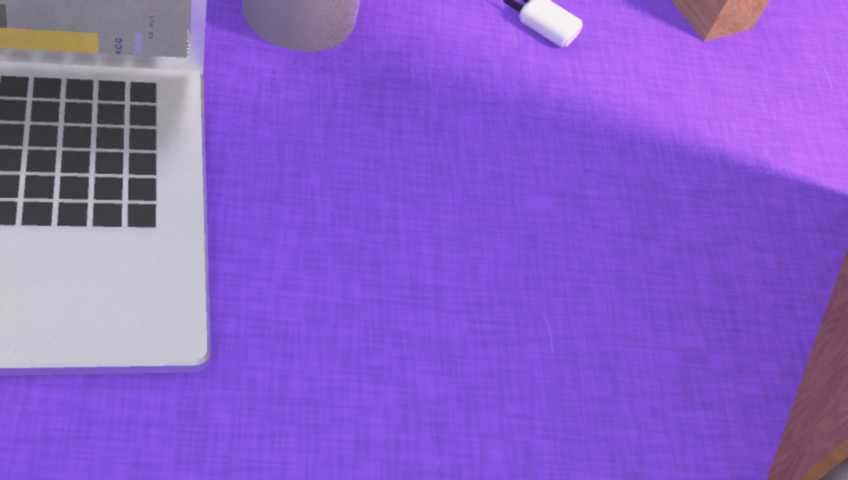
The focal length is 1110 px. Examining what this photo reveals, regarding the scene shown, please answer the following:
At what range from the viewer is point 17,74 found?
67.6 centimetres

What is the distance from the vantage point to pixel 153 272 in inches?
24.26

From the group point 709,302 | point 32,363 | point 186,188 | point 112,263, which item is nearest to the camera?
point 32,363

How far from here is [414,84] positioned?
0.760m

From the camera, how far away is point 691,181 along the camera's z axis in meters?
0.763

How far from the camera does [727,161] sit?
0.781 metres

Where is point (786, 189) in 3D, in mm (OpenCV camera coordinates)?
(255, -36, 778)

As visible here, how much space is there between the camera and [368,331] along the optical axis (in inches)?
25.12

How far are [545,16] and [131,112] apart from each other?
30.8 centimetres

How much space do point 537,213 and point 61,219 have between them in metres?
0.293

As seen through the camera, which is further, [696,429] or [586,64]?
[586,64]

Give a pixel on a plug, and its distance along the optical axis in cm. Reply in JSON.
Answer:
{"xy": [548, 20], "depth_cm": 80.4}

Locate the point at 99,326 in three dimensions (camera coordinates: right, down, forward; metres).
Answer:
(-0.173, 0.046, 0.590)

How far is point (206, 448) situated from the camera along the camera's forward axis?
0.576 meters

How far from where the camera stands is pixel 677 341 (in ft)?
2.234

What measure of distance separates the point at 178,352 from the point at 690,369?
304mm

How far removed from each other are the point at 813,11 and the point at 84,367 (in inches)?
25.41

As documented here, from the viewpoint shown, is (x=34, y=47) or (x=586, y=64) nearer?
(x=34, y=47)
